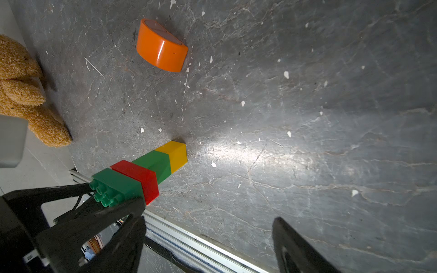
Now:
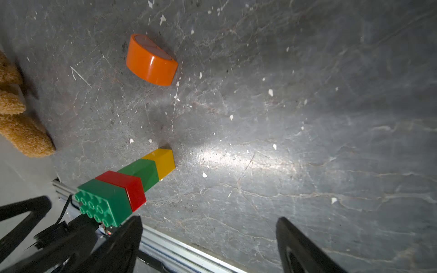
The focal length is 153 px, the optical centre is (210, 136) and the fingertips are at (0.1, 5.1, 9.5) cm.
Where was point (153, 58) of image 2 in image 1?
[163, 43]
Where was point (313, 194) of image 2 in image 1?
[330, 186]
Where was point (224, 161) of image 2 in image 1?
[235, 150]
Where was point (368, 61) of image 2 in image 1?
[402, 33]
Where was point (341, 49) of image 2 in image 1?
[371, 20]
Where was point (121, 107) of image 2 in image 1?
[132, 97]
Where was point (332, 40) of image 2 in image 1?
[360, 11]
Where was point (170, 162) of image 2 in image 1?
[183, 156]
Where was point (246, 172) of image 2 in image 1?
[258, 161]
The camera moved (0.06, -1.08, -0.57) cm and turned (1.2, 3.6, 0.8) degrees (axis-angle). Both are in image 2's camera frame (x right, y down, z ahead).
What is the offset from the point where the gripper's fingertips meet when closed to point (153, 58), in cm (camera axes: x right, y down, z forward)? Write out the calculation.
Same point in image 1: (163, 43)
Lens distortion: small
With the camera's turn undone = (163, 43) rotated by (-1.2, -3.6, -0.8) degrees = (152, 46)
Disparity in y = 46 - 58 = -12 px
Pixels from centre = 46 - 136 = -90 px
Depth = (focal length × move down - pixels from centre × move ahead) / disparity = (153 × (-1.08) - (-90) × (-0.57)) / (-12) = (-165.24 - 51.3) / (-12) = -216.54 / (-12) = 18.0 cm
Right of the camera ≈ -6.7 cm
Down from the camera ≈ -8.6 cm
Offset = (right, down, depth) - fingertips = (-6.7, -8.6, 18.0) - (0.1, 5.1, 9.5) = (-6.8, -13.7, 8.5) cm
Would closing now pinch that exact spot? no
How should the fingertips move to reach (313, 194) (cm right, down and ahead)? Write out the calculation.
Same point in image 1: (330, 186)
Lens distortion: small
With the camera's turn undone = (330, 186) rotated by (-1.2, -3.6, -0.8) degrees = (317, 186)
Disparity in y = 186 - 194 = -8 px, too small to triangulate
Depth by eye ≈ 17.2 cm
Right of the camera ≈ 11.6 cm
Down from the camera ≈ 6.1 cm
Offset = (right, down, depth) - fingertips = (11.6, 6.1, 17.2) - (0.1, 5.1, 9.5) = (11.5, 1.0, 7.7) cm
Would closing now pinch that exact spot? no
